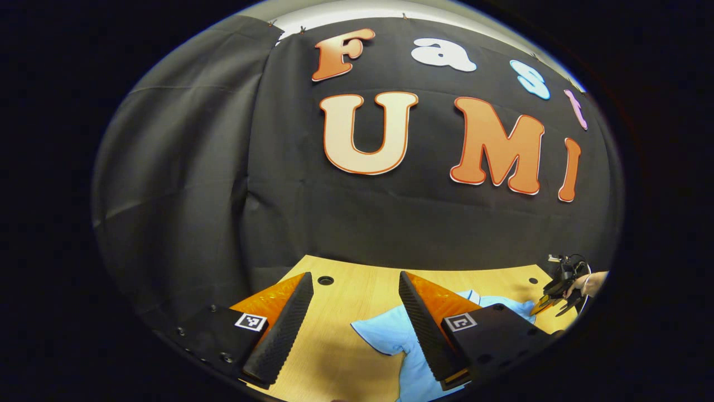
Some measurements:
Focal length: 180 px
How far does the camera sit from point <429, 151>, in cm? 50.4 centimetres
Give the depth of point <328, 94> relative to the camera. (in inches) 22.9 inches
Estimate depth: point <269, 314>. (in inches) 3.2 inches
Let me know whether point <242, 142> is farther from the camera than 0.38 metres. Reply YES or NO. YES
